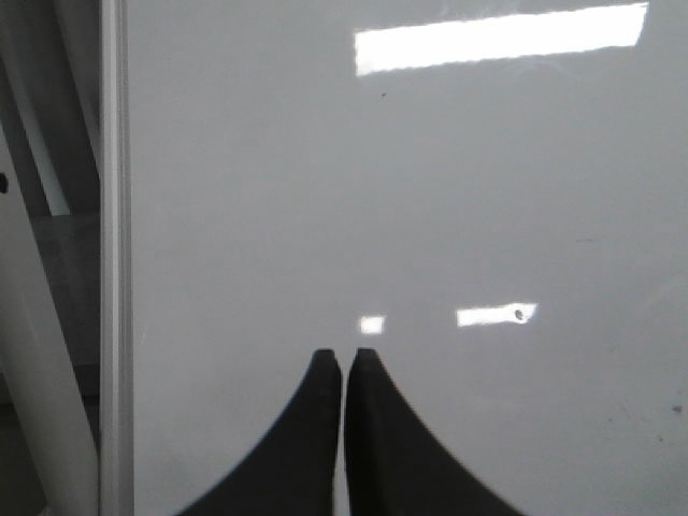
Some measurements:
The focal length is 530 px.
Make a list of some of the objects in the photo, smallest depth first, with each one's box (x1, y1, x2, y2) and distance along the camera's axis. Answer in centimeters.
white metal pole: [0, 131, 98, 516]; 27.4 cm
white metal pole: [100, 0, 135, 516]; 31.5 cm

